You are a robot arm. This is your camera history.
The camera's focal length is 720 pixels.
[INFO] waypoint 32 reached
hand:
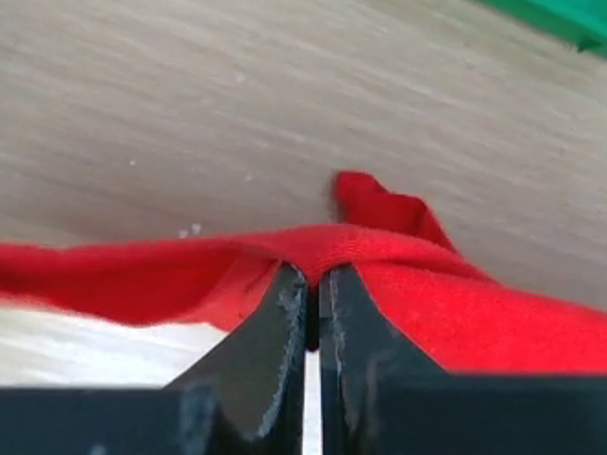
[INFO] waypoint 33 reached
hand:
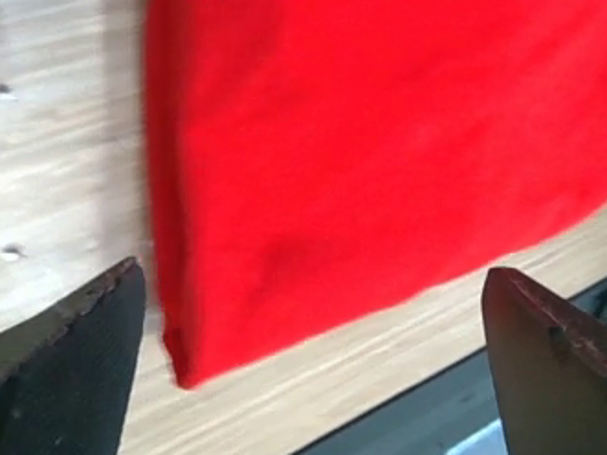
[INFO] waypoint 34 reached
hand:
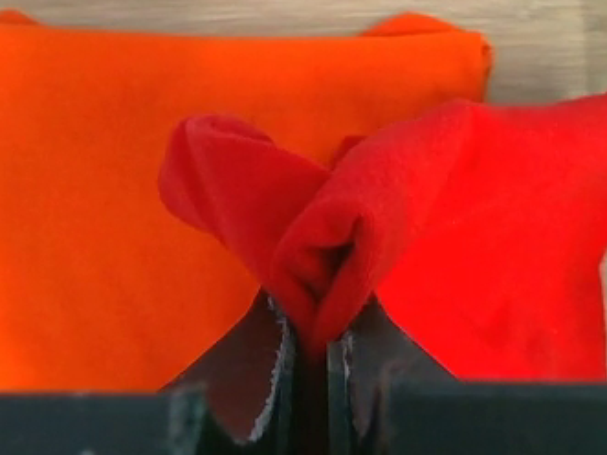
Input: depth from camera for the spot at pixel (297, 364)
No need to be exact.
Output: 10 cm.
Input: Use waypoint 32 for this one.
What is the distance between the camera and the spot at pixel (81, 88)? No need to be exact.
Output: 48 cm.
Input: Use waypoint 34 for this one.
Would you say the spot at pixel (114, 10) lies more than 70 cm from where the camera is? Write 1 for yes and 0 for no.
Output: 0
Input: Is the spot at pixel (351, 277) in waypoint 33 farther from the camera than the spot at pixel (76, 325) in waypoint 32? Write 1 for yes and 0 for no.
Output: 0
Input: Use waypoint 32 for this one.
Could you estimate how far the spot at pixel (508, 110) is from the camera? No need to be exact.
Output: 59 cm.
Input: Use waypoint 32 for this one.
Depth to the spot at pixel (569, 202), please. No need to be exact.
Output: 61 cm.
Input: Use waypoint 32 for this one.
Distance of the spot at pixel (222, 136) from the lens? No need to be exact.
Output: 51 cm.
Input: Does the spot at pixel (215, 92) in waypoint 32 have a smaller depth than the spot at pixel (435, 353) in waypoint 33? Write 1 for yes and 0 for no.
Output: 0
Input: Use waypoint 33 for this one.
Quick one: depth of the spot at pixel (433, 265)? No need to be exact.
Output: 29 cm.
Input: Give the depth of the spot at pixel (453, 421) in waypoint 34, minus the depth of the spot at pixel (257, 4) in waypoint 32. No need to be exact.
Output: -49 cm.
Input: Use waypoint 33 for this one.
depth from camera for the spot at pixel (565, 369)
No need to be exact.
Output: 10 cm.
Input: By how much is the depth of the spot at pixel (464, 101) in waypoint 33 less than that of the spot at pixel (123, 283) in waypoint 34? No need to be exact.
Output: 4 cm.
